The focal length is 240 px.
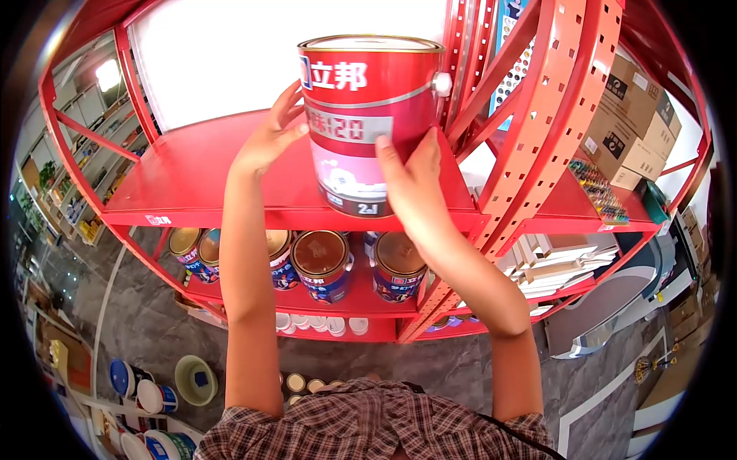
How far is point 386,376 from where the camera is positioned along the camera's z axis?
120.7 cm

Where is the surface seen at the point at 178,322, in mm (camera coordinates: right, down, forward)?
(-1620, 861, 1379)

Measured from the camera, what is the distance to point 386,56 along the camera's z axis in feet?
0.670

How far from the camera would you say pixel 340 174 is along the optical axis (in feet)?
0.964

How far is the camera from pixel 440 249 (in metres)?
0.217

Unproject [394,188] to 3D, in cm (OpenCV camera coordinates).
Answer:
(2.5, -3.0, 21.4)

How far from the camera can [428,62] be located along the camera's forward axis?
21.0 centimetres

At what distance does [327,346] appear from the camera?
135.1cm

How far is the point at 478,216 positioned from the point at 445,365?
141.9 cm

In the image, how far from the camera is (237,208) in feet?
0.914

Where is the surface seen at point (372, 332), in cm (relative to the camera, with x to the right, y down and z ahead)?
(2.8, 68.5, 134.5)

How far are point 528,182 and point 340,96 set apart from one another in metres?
0.293

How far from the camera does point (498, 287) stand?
238 mm

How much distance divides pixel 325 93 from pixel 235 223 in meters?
0.200

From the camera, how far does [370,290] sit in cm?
84.9
